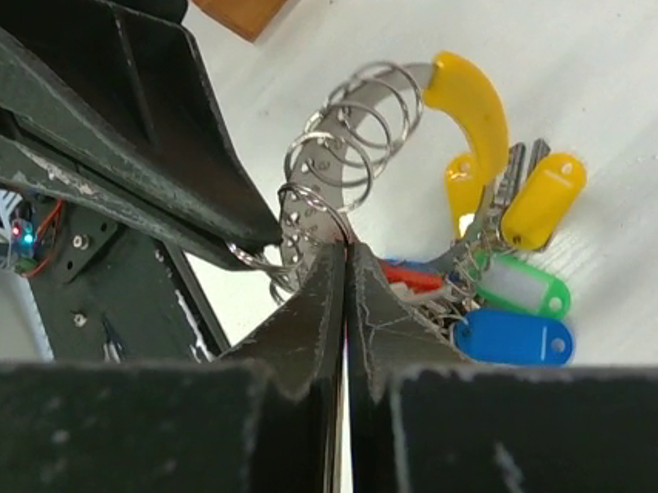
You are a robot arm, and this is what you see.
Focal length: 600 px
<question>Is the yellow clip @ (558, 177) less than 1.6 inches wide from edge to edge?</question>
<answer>yes</answer>
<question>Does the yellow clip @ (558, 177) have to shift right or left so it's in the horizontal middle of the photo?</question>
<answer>left</answer>
